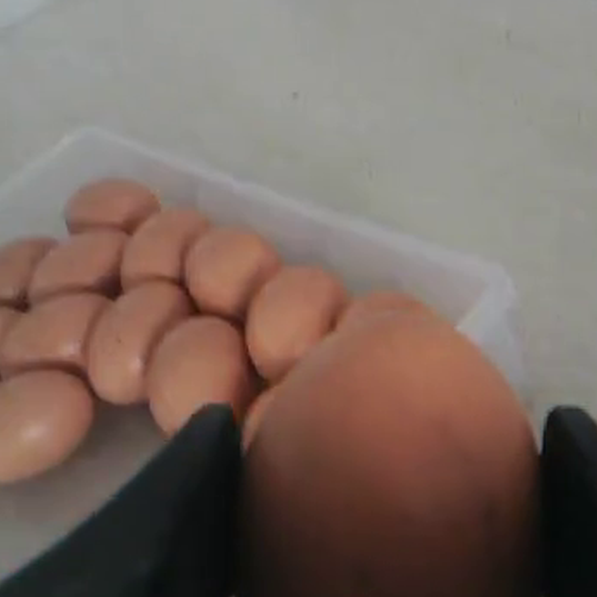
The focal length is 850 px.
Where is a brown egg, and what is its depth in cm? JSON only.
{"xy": [389, 553], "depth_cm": 9.4}
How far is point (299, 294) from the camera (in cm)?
33.8
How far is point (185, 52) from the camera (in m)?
0.68
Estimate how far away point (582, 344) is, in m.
0.33
